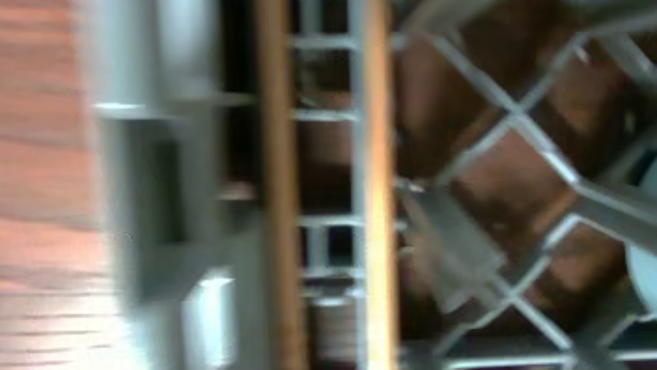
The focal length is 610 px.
viewer distance to point x=650, y=71: 16.9 cm.
farther target (point x=573, y=223, point x=265, y=369): Point x=573, y=223.
point x=79, y=58 z-depth: 19.2 cm.
est. distance point x=265, y=369 to point x=351, y=62: 8.9 cm.
sensor-to-point x=351, y=62 distance: 17.9 cm.
